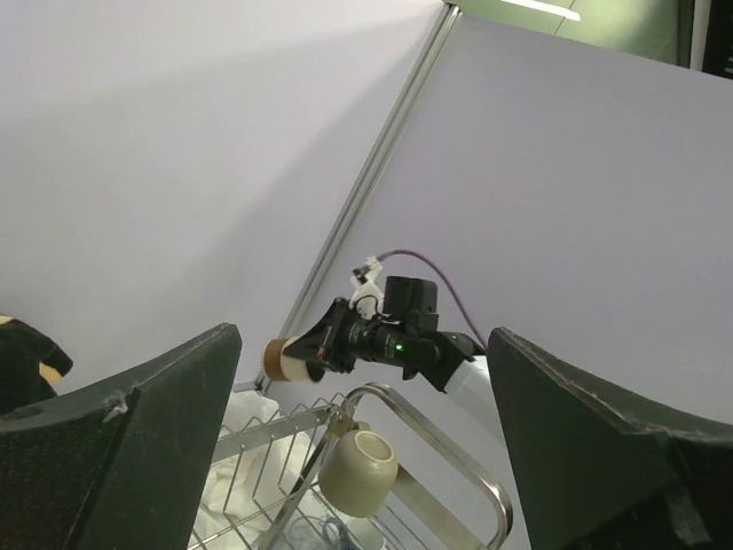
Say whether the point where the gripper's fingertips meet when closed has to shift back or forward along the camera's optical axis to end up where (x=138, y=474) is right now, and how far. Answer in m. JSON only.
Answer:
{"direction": "back", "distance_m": 0.062}

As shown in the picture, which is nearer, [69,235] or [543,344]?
[69,235]

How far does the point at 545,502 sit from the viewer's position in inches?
3.99

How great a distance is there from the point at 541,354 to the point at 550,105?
30.45 inches

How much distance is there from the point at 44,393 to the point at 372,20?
2.562ft

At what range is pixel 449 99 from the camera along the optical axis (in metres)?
0.89

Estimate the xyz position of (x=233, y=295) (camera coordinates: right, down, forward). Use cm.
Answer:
(-27.8, 2.8, 90.6)

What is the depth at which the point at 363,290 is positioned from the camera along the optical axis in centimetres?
66.4

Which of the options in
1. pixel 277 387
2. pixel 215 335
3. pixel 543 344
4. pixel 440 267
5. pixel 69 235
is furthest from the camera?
pixel 277 387

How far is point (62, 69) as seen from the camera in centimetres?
51.6

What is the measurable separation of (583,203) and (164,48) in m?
0.66

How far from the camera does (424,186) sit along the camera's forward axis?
0.91 meters

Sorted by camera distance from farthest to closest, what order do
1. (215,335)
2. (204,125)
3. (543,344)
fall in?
(543,344), (204,125), (215,335)

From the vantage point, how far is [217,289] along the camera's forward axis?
0.87 metres

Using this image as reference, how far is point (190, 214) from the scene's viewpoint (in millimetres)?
741

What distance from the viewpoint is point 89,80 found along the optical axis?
0.54 metres

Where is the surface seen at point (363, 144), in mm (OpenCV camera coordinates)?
(-12, -289, 944)

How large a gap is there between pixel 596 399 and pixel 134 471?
9.1 centimetres

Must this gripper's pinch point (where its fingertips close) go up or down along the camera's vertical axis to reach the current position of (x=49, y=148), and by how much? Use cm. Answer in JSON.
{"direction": "up", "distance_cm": 18.4}

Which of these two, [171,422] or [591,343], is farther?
[591,343]

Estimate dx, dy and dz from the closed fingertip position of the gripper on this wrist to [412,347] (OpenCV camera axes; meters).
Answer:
(0.057, 0.062, 0.393)

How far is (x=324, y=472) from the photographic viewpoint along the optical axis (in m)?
0.40

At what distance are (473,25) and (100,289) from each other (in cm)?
82.8

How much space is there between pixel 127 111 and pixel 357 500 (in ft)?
1.84

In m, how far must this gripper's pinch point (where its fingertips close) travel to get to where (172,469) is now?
0.07

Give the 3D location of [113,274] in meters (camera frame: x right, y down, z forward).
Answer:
(-0.403, -0.011, 0.696)

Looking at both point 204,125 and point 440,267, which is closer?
point 204,125
